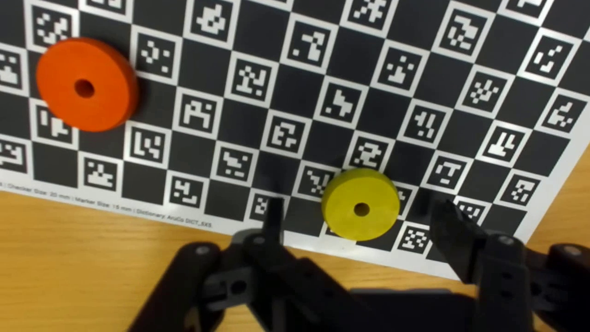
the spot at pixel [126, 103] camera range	5.3 in.
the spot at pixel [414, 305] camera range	3.6 in.
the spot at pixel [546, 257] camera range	4.5 in.
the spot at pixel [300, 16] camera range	5.3 in.
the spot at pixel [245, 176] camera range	6.4 in.
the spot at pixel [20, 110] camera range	5.8 in.
